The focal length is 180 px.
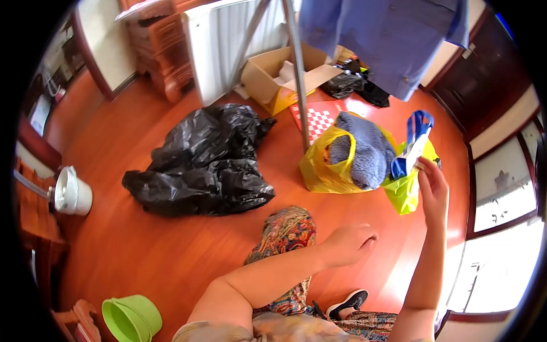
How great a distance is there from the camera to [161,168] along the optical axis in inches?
25.08

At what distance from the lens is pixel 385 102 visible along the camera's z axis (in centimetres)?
117.8

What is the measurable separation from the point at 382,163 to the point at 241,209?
56.5 cm

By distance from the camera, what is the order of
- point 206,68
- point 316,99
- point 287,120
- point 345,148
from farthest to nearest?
point 316,99
point 287,120
point 206,68
point 345,148

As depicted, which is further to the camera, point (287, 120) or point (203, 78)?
point (287, 120)

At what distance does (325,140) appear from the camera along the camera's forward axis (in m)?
0.575

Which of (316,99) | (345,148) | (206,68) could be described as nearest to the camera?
(345,148)

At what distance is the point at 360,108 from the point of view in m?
1.079

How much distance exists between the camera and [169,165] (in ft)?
2.154

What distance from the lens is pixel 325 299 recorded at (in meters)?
0.661

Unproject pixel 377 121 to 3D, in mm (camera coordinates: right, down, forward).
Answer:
(702, -418, 1119)

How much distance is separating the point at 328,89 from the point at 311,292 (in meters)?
1.191

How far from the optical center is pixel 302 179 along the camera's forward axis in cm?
83.4

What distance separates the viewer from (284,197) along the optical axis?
2.732 feet

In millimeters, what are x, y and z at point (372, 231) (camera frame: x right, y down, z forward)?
(162, 97, 279)

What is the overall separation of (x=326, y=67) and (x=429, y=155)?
71.7cm

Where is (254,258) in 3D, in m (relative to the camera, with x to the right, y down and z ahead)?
(-0.057, 0.165, 0.329)

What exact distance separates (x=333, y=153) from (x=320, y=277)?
541 mm

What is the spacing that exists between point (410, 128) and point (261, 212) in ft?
2.306

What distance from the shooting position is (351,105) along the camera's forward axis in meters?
1.087

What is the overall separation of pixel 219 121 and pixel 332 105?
2.413ft

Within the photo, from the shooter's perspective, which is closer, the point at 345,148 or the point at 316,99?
the point at 345,148
